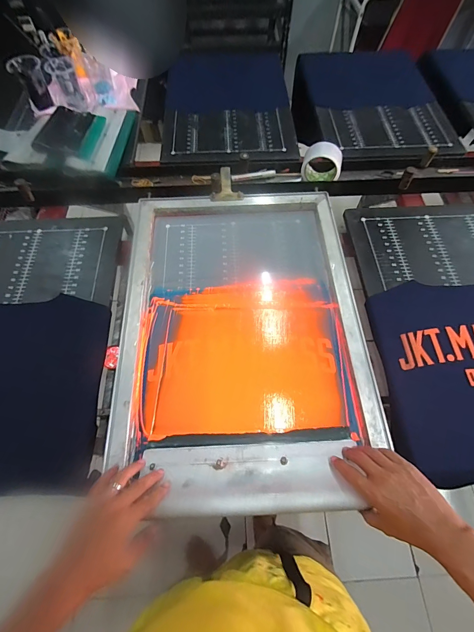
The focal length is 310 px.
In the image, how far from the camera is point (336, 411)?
1.802 ft

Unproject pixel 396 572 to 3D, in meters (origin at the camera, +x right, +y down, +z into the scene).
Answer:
(0.542, 0.872, 1.047)

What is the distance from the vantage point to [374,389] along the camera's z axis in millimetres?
545

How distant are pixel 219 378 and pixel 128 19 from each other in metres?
1.650

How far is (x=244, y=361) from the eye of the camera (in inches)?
23.65

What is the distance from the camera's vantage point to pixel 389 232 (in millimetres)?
736

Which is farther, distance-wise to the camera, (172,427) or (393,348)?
(393,348)

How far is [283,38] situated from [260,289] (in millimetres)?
1554

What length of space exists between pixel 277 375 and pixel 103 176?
0.638 meters

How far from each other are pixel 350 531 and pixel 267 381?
85.9cm

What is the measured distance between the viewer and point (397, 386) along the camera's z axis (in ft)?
1.905

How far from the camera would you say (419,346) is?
60.7 centimetres

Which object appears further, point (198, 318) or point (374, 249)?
point (374, 249)

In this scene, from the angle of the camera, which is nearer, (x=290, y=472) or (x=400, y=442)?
(x=290, y=472)

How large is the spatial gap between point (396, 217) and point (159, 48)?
1429 millimetres

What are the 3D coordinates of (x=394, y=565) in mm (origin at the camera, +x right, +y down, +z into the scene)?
(538, 853, 1055)

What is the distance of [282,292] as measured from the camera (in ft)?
2.162

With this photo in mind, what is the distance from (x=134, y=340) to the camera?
593mm

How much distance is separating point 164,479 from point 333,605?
271 mm

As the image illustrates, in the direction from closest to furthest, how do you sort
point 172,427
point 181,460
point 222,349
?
point 181,460 < point 172,427 < point 222,349

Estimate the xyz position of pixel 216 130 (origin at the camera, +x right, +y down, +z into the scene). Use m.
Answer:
(-0.062, -0.549, 0.911)

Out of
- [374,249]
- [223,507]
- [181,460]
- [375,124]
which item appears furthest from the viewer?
[375,124]

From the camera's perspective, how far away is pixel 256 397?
58.2 cm
